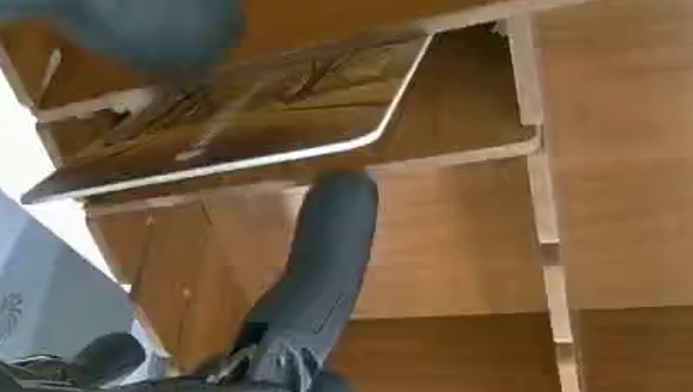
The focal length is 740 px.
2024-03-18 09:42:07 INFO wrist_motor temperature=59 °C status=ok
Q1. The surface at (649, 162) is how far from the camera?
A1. approximately 7.3 in

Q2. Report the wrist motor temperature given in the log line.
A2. The wrist motor temperature is 59 °C.

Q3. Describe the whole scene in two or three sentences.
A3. A tilted view shows a brown wooden shelving unit with pale edges and several compartments. A flat, dark brown panel with a pale rim and a rounded corner sits at an angle in one of the compartments, with dark grey gripper fingers close to it. At the left is a pale blue-grey surface with a faint pattern near the bottom.

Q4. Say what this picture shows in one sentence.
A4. Dark grey gripper fingers are at a flat, pale-rimmed brown panel in a wooden shelving unit.

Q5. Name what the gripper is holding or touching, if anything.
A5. Apparently a flat, dark panel with a pale rim

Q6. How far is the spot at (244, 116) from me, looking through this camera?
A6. approximately 4.3 in

